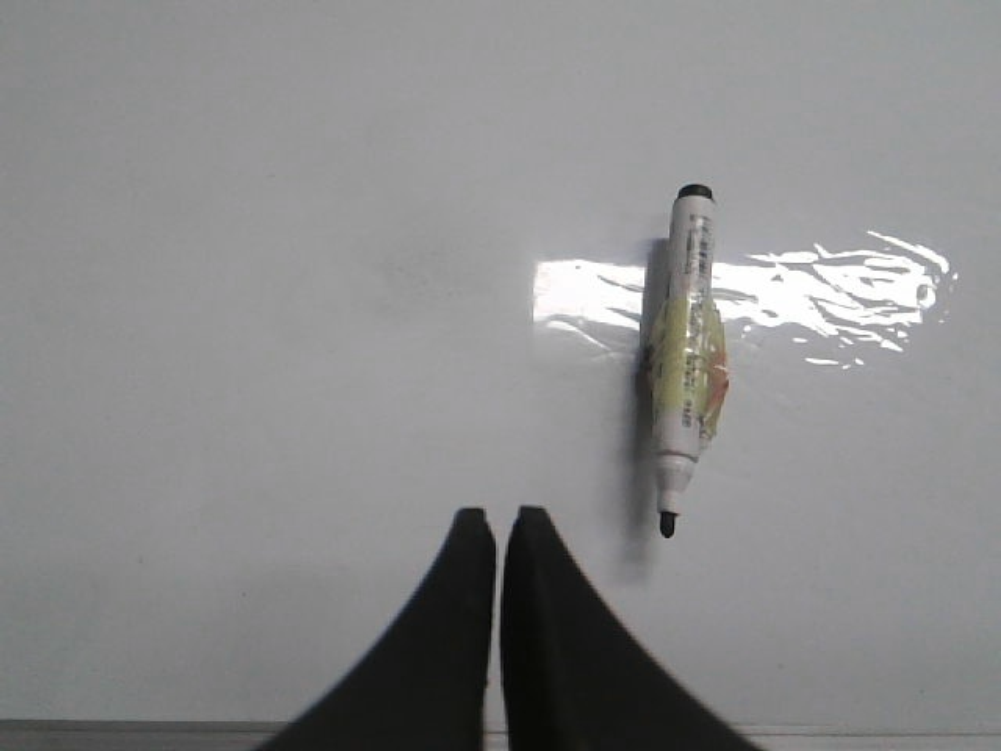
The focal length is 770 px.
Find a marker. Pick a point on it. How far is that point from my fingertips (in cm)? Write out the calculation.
Where the fingertips would meet: at (499, 563), depth ≈ 11.6 cm
Marker: at (685, 348), depth ≈ 26.0 cm
Ahead = object depth - fingertip depth = 26.0 - 11.6 = 14.4 cm
Right of the fingertips ≈ 6.2 cm
Down from the fingertips ≈ -3.2 cm
Straight-line distance = √(ahead² + right² + down²) = √(14.4² + 6.2² + (-3.2)²) = 16.0 cm
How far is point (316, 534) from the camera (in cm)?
25.5
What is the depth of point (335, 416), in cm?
27.1
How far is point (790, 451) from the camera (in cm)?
27.7
